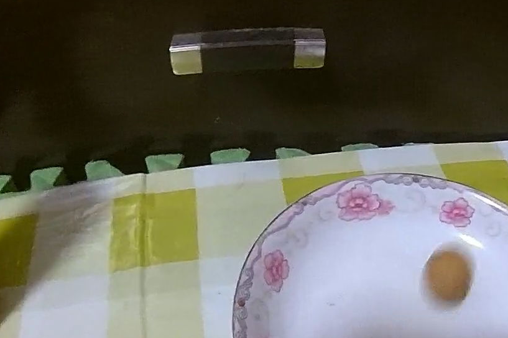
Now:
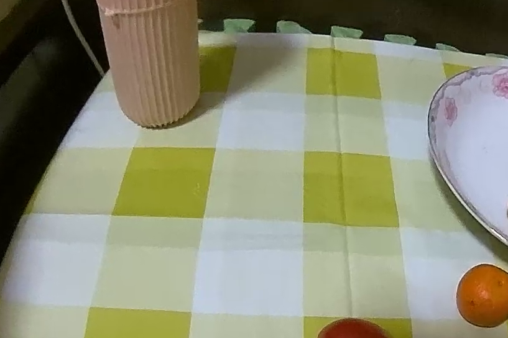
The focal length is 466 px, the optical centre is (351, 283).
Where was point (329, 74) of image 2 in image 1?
[138, 234]
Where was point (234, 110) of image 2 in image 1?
[32, 312]
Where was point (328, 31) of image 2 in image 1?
[142, 166]
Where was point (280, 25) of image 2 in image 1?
[88, 168]
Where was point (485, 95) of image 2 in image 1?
[328, 226]
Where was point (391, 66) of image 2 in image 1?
[214, 203]
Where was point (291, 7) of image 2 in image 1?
[96, 145]
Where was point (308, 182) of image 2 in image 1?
out of view
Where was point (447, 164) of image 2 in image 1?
out of view
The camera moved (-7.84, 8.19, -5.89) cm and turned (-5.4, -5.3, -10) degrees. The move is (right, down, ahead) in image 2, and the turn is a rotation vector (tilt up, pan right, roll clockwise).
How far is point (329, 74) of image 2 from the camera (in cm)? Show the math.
Same point in image 1: (138, 234)
Lens distortion: too large to triangulate
Estimated depth ≈ 32.3 cm
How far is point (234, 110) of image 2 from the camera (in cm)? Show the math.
Same point in image 1: (32, 312)
Lens distortion: too large to triangulate
Estimated depth ≈ 29.2 cm
